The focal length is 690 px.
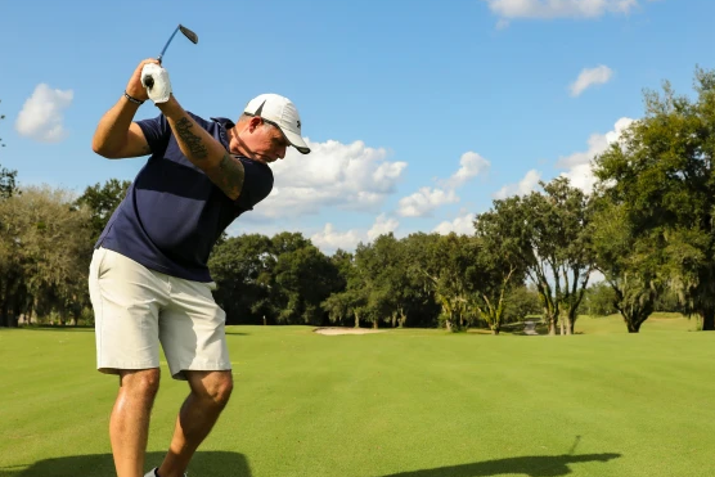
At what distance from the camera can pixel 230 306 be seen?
75528 millimetres

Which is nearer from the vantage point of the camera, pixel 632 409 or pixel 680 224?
pixel 632 409

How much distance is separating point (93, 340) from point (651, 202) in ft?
97.6

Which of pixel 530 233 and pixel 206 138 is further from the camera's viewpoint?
pixel 530 233

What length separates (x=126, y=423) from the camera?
3.80 metres

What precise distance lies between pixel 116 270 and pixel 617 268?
42.6 metres

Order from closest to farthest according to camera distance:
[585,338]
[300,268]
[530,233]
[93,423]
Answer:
[93,423] < [585,338] < [530,233] < [300,268]

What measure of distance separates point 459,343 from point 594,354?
5539 mm

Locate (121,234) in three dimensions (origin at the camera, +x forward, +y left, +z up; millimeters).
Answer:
(3987, 1327, 17)

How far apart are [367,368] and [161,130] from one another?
31.5ft

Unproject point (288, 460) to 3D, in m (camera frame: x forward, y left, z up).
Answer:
(5.49, 0.55, -1.79)

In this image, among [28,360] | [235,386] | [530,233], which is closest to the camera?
[235,386]

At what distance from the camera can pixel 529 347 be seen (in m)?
18.5

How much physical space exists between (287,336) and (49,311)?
29370mm

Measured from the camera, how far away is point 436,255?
5678cm

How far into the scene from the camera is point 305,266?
257ft

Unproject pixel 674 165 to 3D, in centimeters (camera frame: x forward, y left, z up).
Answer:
(3727, -1745, 404)

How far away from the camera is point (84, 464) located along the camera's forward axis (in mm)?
5412

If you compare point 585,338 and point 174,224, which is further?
point 585,338

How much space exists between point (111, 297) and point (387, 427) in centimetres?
371

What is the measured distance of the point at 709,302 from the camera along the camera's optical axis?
37.9 m

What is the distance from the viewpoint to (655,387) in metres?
9.61

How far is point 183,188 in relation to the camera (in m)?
3.94
